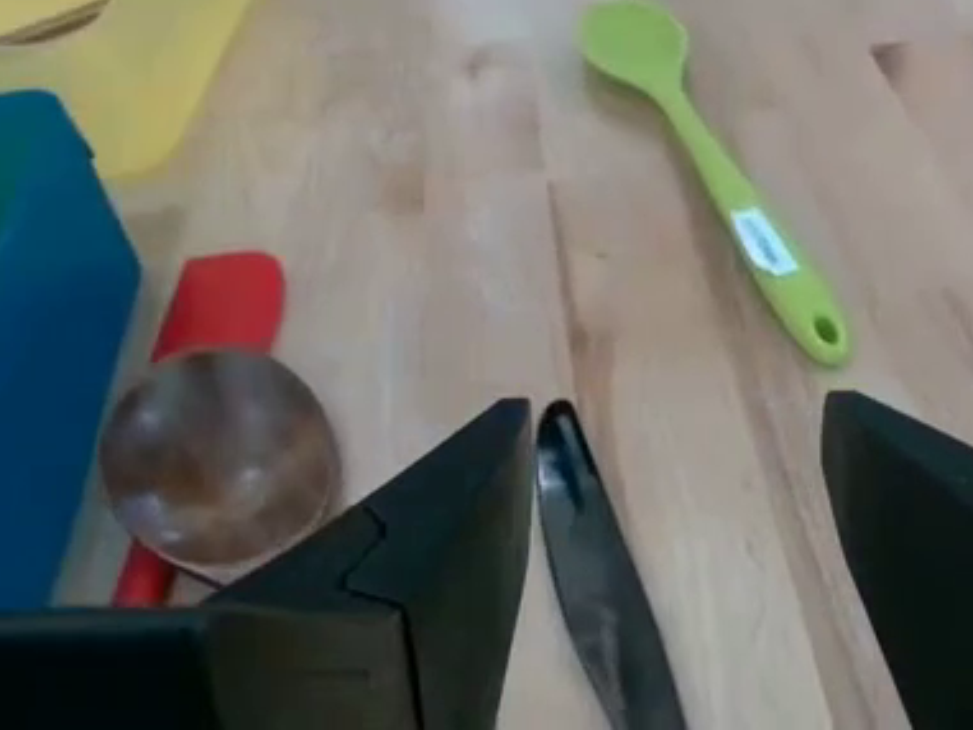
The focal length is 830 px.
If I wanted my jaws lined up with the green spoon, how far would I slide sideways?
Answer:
Right: 3.1 cm.
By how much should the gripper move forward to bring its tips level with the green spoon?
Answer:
18.6 cm.
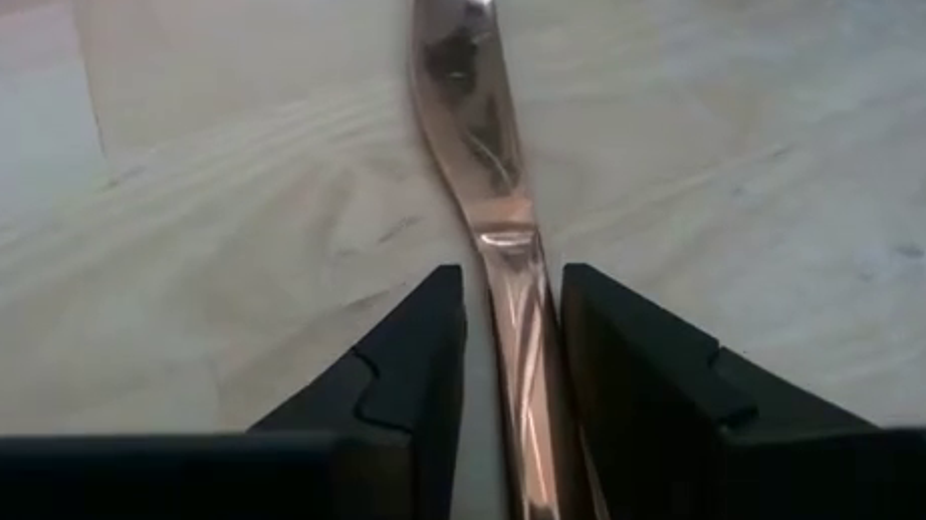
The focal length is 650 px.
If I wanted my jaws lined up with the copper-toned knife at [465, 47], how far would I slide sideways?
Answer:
Left: 0.6 cm.
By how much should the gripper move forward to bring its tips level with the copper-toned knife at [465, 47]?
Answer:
2.4 cm.
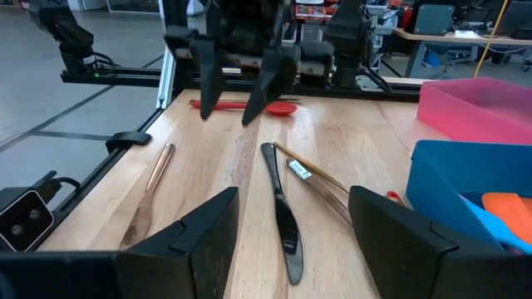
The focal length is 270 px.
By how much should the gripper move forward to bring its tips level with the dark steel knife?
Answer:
15.6 cm.
